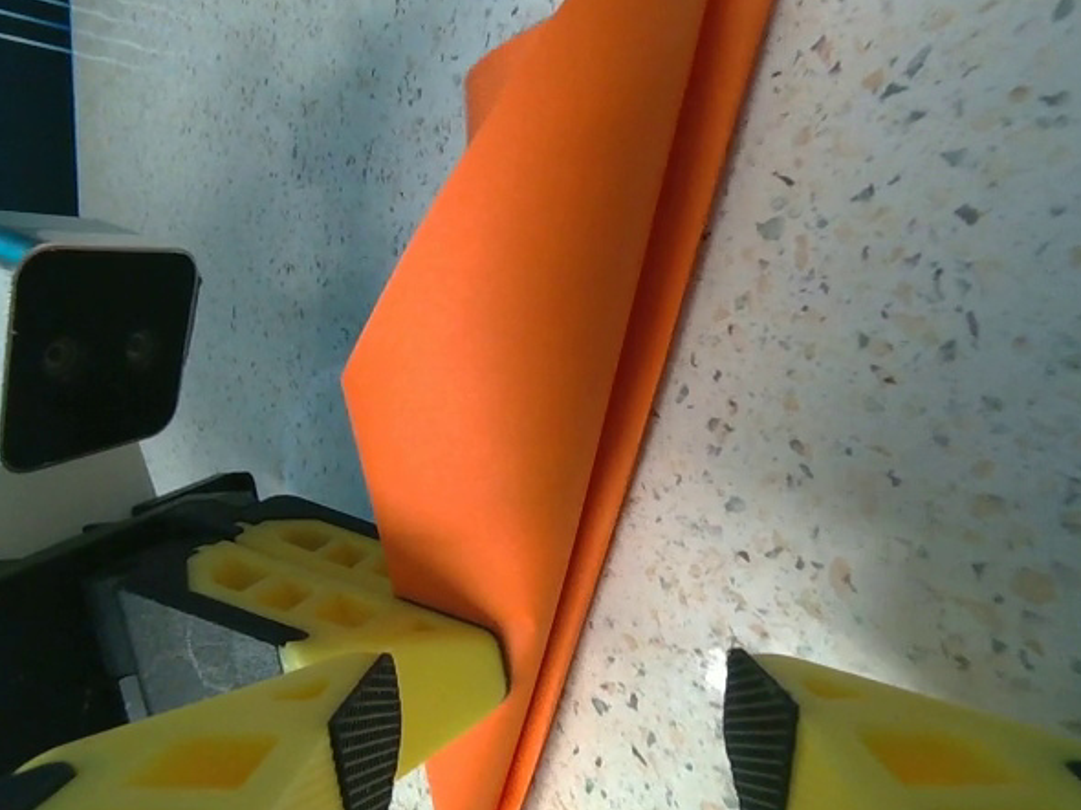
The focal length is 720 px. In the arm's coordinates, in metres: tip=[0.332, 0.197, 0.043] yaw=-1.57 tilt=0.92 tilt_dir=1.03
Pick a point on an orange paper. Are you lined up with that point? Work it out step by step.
Orange paper: pixel (506, 365)
Where the gripper would land if it went straight down: (731, 627)
Error right in the picture: about -0.023 m
Error up in the picture: about 0.043 m
Picture right, in the arm's axes = (cos(yaw), sin(yaw)) = (cos(-1.57), sin(-1.57)) = (0.001, -1.000)
Picture up, in the arm's axes = (-sin(yaw), cos(yaw)) = (1.000, 0.001)
Move = error right * picture right + error up * picture up = -0.023 * (0.001, -1.000) + 0.043 * (1.000, 0.001) = (0.043, 0.023) m
Goal = tip + move = (0.332, 0.197) + (0.043, 0.023) = (0.375, 0.220) m
Distance to move = sqrt(0.043^2 + 0.023^2) = 0.049 m
Lined up (within 0.02 m)? 0.049 >= 0.02, so no
